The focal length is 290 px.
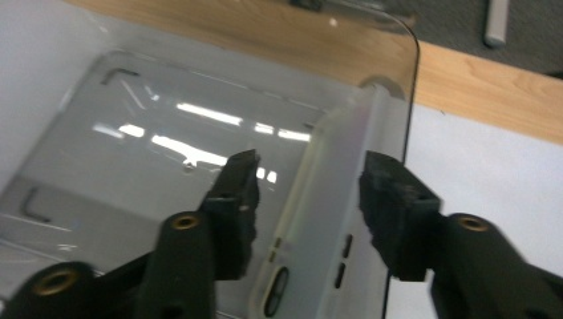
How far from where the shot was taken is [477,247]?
6.0 cm

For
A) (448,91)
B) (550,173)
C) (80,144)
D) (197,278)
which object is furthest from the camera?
(448,91)

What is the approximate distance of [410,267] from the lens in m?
0.078

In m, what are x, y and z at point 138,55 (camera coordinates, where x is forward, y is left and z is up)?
(0.243, 0.120, 0.089)

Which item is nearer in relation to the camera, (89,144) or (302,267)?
(302,267)

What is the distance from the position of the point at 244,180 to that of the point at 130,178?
15.4cm

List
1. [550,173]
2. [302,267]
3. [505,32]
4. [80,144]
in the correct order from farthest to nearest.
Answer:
[505,32]
[550,173]
[80,144]
[302,267]

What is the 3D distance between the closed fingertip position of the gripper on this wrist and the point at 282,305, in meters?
0.106

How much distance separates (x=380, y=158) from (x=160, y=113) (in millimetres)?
184

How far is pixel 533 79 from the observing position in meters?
0.298

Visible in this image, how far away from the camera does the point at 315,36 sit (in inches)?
11.11

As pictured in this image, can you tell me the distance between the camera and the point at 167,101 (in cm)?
22.9

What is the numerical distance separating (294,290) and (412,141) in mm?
150

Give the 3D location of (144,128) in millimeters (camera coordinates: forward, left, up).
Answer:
(219, 104, 24)

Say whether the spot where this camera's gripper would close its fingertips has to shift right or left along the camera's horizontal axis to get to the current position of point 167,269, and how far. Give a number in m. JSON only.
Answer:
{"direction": "left", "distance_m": 0.031}

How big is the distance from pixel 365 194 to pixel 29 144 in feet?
0.785

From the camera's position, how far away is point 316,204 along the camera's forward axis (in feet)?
0.683

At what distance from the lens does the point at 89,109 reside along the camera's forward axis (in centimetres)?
22.1

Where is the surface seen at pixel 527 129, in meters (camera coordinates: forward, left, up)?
(0.274, -0.238, 0.029)

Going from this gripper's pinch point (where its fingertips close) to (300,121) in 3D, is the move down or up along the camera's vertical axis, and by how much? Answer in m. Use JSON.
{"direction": "up", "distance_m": 0.039}

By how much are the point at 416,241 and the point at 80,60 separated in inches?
10.96

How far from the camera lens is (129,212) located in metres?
0.196

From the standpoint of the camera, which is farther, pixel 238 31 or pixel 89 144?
pixel 238 31

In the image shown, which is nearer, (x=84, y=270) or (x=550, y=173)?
(x=84, y=270)

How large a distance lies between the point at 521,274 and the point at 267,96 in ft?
0.678

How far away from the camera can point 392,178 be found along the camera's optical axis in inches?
3.29

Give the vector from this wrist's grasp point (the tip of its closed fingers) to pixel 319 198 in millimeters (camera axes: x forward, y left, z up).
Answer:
(98, -19, -20)
